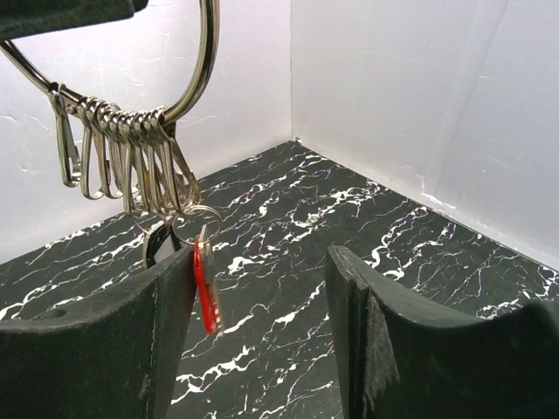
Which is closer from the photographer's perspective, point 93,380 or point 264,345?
point 93,380

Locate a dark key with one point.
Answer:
(157, 243)

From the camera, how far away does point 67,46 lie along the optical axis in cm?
50.8

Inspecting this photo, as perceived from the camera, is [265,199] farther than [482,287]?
Yes

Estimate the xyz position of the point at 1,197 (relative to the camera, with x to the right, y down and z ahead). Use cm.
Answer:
(-44.2, -2.4, 53.8)

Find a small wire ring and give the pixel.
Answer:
[197,221]

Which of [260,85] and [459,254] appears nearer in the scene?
[459,254]

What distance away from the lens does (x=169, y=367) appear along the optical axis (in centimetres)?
11.4

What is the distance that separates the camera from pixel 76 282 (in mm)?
516

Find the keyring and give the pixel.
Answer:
(208,60)

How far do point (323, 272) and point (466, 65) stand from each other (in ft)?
1.28

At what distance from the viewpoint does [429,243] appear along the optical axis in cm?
56.3

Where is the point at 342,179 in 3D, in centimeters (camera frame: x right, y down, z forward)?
(13.1, -7.0, 72.0)

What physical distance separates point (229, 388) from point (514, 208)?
0.51 m

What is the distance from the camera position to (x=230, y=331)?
0.45 m

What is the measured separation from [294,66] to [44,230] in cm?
61.1

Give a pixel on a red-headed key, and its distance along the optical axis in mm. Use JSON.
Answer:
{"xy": [204, 281], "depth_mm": 138}

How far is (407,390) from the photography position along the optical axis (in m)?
0.07

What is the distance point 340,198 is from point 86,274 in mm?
457

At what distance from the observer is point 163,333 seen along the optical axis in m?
0.11

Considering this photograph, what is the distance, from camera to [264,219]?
0.62 m
